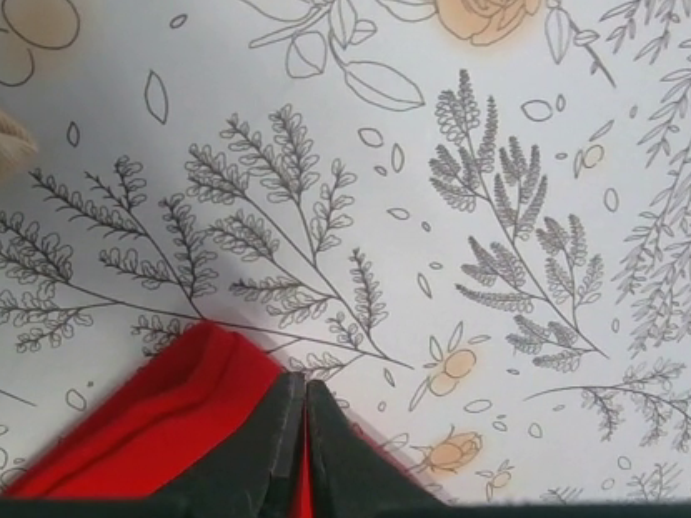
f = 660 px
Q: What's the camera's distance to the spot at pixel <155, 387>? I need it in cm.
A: 15.3 centimetres
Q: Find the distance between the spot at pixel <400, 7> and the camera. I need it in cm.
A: 13.7 centimetres
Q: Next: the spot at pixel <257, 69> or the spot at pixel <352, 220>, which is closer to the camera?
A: the spot at pixel <257, 69>
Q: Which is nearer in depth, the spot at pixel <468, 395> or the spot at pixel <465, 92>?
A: the spot at pixel <465, 92>
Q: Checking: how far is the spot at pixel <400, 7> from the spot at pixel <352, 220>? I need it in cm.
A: 4.7 centimetres
